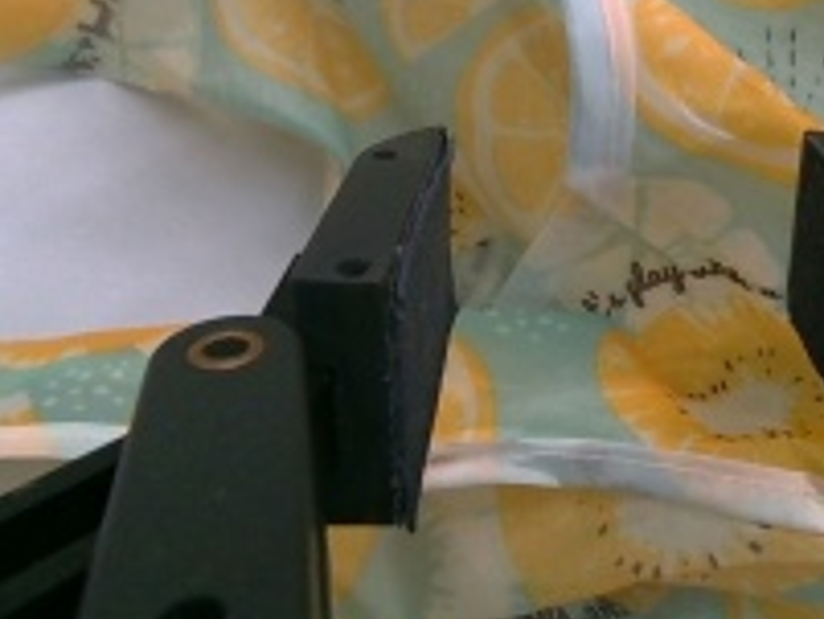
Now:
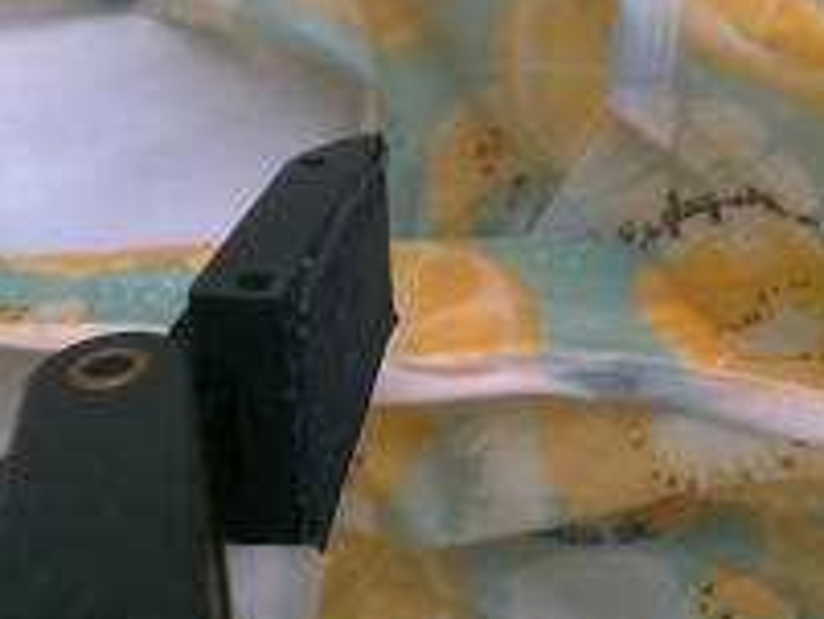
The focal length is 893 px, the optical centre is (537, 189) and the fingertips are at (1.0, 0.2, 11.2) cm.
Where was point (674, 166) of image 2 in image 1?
[636, 238]
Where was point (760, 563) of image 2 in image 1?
out of view
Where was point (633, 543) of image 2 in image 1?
out of view
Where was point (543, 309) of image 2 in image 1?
[504, 391]
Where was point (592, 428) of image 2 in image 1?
[556, 512]
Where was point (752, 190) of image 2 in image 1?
[715, 263]
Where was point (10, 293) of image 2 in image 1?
out of view
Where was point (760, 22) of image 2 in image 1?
[718, 101]
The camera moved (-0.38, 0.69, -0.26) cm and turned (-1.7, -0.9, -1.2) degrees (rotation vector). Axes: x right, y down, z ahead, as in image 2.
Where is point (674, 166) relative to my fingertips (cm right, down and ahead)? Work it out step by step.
In image 1: (636, 238)
Lens distortion: small
Without the rotation = (636, 238) rotated by (1.7, 0.9, 1.2) degrees = (649, 214)
Shift in y = 214 - 166 = 48 px
Pixels from centre = 214 - 189 = 25 px
Depth = (focal length * move down - pixels from centre * move ahead) / shift = (893 * 0.69 - 25 * (-0.26)) / 48 = (616.17 - (-6.5)) / 48 = 622.67 / 48 = 13.0 cm
Right of the camera = (x - centre x) * depth / focal length = (674 - 537) * 13.0 / 893 = 2.0 cm
Down from the camera = (y - centre y) * depth / focal length = (166 - 189) * 13.0 / 893 = -0.3 cm
From the fingertips = (right, down, depth) - fingertips = (2.0, -0.3, 13.0) - (1.0, 0.2, 11.2) = (1.0, -0.5, 1.8) cm
If I closed now, would that point be between the fingertips? no
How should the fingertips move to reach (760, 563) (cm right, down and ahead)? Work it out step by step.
In image 1: out of view, so can't triangulate
Estimated depth ~ 14.1 cm
Right of the camera = (x - centre x) * depth / focal length = (760 - 537) * 14.1 / 893 = 3.5 cm
Down from the camera = (y - centre y) * depth / focal length = (563 - 189) * 14.1 / 893 = 5.9 cm
From the fingertips = (right, down, depth) - fingertips = (3.5, 5.9, 14.1) - (1.0, 0.2, 11.2) = (2.5, 5.7, 2.9) cm
If I closed now, would that point be between the fingertips? no
